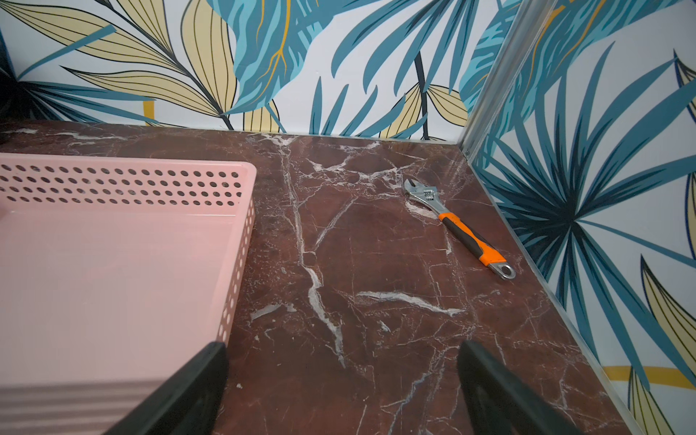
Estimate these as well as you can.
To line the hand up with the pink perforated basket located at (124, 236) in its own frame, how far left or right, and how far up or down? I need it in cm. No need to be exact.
left by 28 centimetres and down by 7 centimetres
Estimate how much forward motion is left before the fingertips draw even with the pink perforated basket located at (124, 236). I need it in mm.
201 millimetres
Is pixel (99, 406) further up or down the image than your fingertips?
down
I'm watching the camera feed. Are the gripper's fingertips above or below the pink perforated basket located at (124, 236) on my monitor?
below
